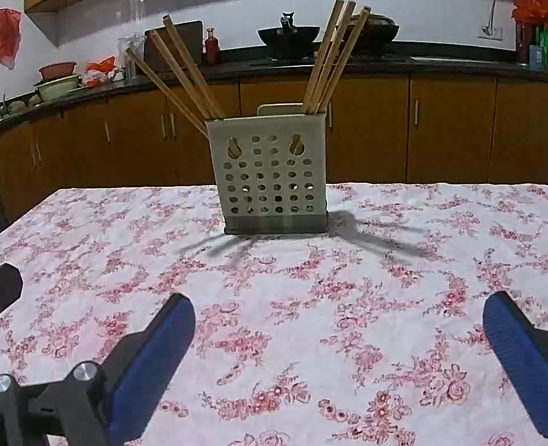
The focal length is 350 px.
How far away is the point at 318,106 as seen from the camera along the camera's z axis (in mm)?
346

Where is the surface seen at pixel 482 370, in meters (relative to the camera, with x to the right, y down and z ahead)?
(0.147, 0.113, 0.209)

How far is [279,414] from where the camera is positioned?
21.2cm

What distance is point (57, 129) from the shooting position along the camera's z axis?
172.4 cm

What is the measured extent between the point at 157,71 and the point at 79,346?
2126 millimetres

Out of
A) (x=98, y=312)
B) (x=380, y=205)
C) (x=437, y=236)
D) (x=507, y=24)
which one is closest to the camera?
(x=98, y=312)

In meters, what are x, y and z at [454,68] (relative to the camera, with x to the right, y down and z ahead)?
(0.763, -0.670, 1.263)

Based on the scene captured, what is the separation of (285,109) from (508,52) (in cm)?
202.0

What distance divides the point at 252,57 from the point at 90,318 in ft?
6.46

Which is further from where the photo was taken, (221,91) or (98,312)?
(221,91)

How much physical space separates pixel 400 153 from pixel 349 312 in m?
1.37

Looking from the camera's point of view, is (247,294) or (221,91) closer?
(247,294)

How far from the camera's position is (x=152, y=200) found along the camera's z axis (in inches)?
22.06

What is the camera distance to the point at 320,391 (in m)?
0.23

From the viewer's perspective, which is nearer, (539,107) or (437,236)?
(437,236)

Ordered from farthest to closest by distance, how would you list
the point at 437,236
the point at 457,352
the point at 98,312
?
the point at 437,236, the point at 98,312, the point at 457,352

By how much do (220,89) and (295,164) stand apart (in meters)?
1.29

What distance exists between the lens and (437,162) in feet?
4.86

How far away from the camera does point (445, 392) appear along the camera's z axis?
20.2cm

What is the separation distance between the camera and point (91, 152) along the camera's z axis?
5.953 ft

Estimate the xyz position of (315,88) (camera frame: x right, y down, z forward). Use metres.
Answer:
(0.039, -0.134, 0.332)

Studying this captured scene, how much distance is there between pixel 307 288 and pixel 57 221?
0.45 meters

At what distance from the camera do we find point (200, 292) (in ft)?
1.11
